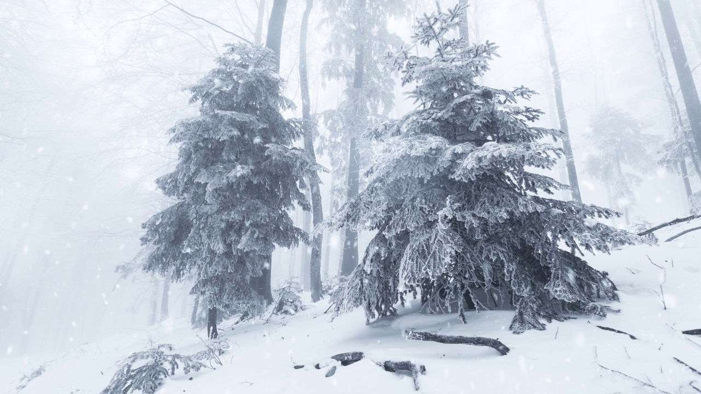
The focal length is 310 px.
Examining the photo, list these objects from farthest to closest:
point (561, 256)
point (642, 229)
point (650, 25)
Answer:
point (650, 25) > point (642, 229) > point (561, 256)

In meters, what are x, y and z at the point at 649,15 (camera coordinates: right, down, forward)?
(17.18, -10.42, 17.67)

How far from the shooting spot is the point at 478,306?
4.49 meters

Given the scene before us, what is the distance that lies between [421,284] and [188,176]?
510 centimetres

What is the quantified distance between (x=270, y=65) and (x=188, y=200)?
3.62 meters

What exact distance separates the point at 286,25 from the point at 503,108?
16910mm

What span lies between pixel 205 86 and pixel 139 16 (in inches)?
410

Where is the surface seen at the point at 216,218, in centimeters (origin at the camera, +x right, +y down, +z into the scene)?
(-262, 42, 600)

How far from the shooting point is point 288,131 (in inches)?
299

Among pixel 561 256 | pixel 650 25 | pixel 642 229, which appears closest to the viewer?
pixel 561 256

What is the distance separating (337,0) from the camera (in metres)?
12.8

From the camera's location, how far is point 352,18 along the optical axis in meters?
12.5

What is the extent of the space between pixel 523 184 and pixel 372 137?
2382mm

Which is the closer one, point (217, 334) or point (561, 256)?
point (561, 256)

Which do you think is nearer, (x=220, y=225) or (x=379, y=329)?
(x=379, y=329)

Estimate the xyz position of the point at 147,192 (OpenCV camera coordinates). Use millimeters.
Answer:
(-11418, -231, 17281)

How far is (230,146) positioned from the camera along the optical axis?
6.54m

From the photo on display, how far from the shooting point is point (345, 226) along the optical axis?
472 centimetres

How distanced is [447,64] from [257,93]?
14.3 feet

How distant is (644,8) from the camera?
15.8 meters

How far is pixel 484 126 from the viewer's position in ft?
14.5

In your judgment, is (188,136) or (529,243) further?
(188,136)

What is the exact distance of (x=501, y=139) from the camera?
4.34 m
